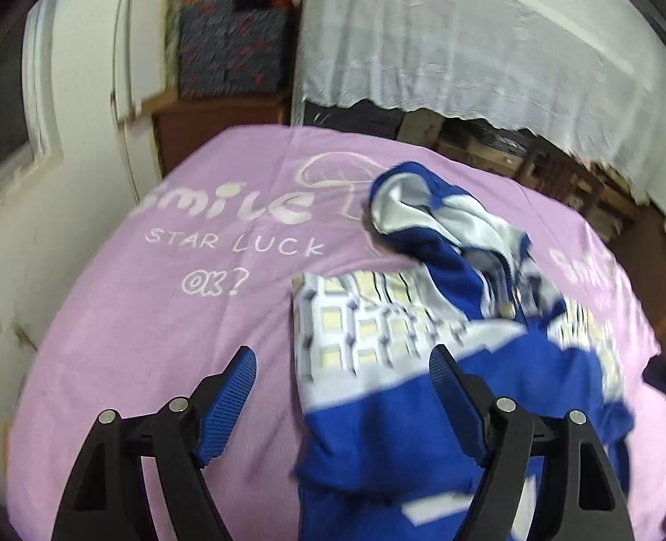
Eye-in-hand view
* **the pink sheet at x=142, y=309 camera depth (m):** 0.187
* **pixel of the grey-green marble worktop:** not in frame
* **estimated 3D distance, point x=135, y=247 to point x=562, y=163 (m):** 1.142
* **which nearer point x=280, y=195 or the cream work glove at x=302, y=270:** not found
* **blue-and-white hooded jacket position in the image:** x=432, y=313
